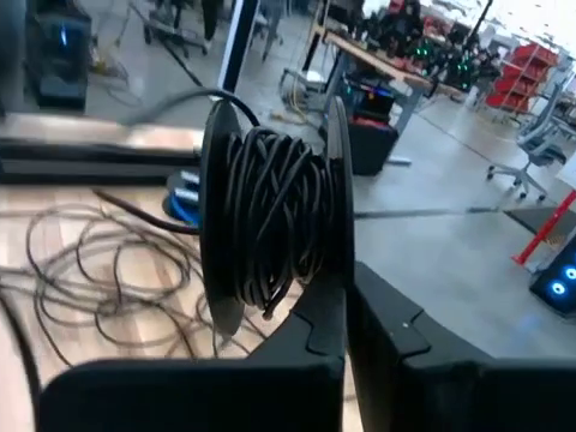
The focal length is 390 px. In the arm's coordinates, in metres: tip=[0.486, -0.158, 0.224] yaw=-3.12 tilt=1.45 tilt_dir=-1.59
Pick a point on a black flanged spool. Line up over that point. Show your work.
Black flanged spool: pixel (227, 306)
Spot straight below the gripper: (344, 278)
Offset right in the picture ≈ -0.029 m
Offset up in the picture ≈ 0.000 m
Picture right, in the arm's axes = (cos(yaw), sin(yaw)) = (cos(-3.12), sin(-3.12)) = (-1.000, -0.022)
Picture up, in the arm's axes = (-sin(yaw), cos(yaw)) = (0.022, -1.000)
Move = offset right × picture right + offset up × picture up = -0.029 × (-1.000, -0.022) + 0.000 × (0.022, -1.000) = (0.029, 0.001) m
Target = tip + move = (0.486, -0.158) + (0.029, 0.001) = (0.515, -0.157) m
Length of the move = √(0.029² + 0.001²) = 0.029 m
Lined up before moving (within 0.02 m)? 0.029 ≥ 0.02, so no
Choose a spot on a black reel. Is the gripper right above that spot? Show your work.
Black reel: pixel (229, 256)
Spot straight below the gripper: (344, 278)
Offset right in the picture ≈ -0.033 m
Offset up in the picture ≈ 0.004 m
Picture right, in the arm's axes = (cos(yaw), sin(yaw)) = (cos(-3.12), sin(-3.12)) = (-1.000, -0.022)
Picture up, in the arm's axes = (-sin(yaw), cos(yaw)) = (0.022, -1.000)
Move = offset right × picture right + offset up × picture up = -0.033 × (-1.000, -0.022) + 0.004 × (0.022, -1.000) = (0.033, -0.003) m
Target = tip + move = (0.486, -0.158) + (0.033, -0.003) = (0.519, -0.161) m
Length of the move = √(0.033² + (-0.003)²) = 0.033 m
Lined up (within 0.02 m)? 0.033 ≥ 0.02, so no
